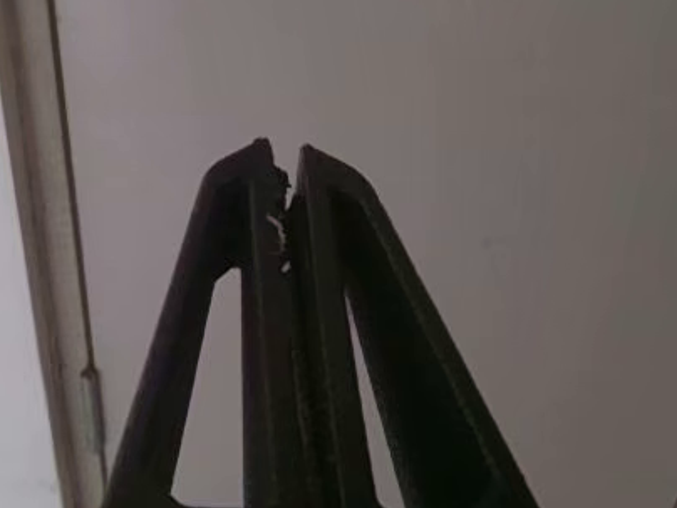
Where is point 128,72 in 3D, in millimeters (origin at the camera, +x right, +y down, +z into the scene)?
(-142, -121, 714)

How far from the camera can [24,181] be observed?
752 mm

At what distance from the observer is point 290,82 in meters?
0.717

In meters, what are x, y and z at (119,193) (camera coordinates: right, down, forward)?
(-0.161, -0.044, 0.780)

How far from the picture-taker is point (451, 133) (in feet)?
2.428

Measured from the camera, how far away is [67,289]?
0.845 m

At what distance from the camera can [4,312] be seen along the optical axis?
0.818m

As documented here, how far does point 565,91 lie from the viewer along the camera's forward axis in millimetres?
717

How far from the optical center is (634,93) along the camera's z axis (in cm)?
71.6

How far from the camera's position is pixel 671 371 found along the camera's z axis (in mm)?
876

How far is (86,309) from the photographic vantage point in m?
0.858

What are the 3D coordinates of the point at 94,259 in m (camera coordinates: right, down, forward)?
(-0.190, 0.003, 0.823)
